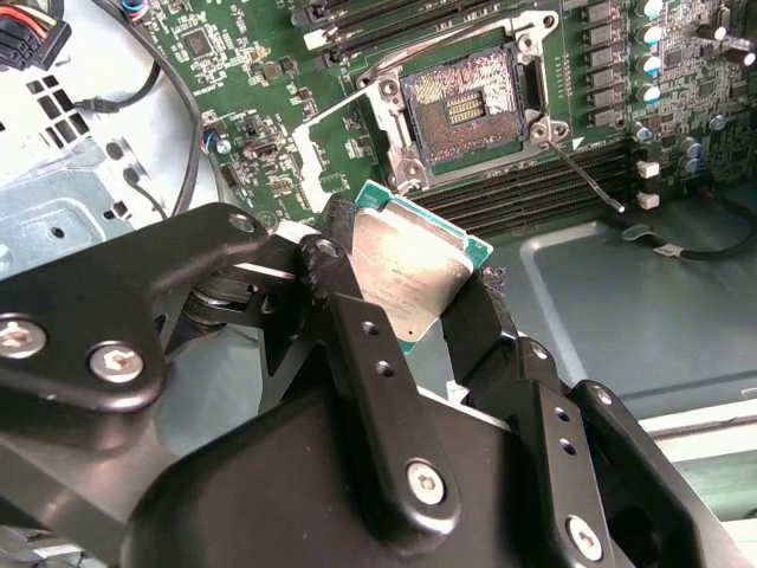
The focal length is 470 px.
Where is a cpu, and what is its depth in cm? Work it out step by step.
Pixel: (408, 278)
Opposite edges: (354, 221), (451, 300)
Size in pixels = √((451 - 354)² + (300 - 221)²) = 125 px
Actual size ≈ 4.1 cm
Distance from the camera = focal length · actual size / size in pixels = 470 · 4.1 / 125 = 15.4 cm
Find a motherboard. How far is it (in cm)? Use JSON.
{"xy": [238, 71], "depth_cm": 24.2}
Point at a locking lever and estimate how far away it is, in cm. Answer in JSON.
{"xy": [588, 176], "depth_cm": 26.9}
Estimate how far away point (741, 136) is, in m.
0.255
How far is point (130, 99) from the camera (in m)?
0.255
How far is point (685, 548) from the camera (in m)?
0.078
